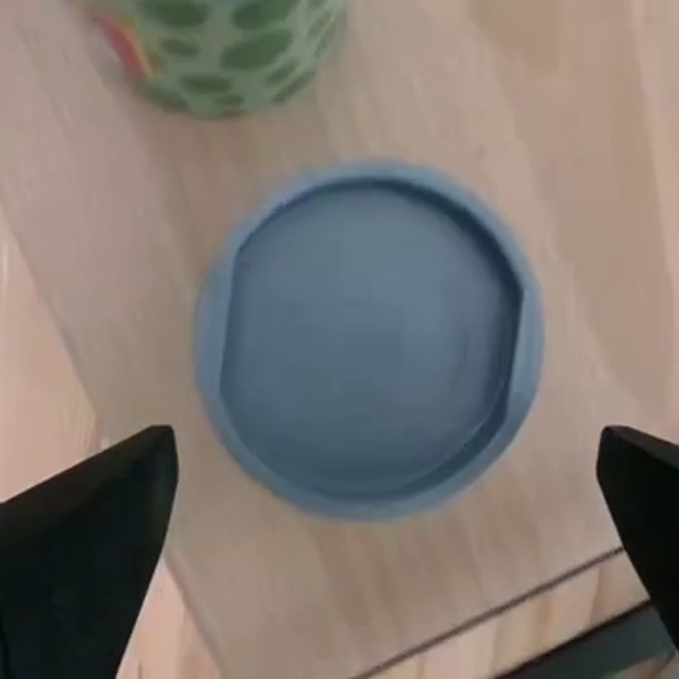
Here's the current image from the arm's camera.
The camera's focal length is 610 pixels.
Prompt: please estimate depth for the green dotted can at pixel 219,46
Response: 10.3 cm

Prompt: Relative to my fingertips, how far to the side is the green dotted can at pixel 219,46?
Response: Left 3.1 cm

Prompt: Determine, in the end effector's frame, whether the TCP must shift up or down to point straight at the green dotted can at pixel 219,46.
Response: Up

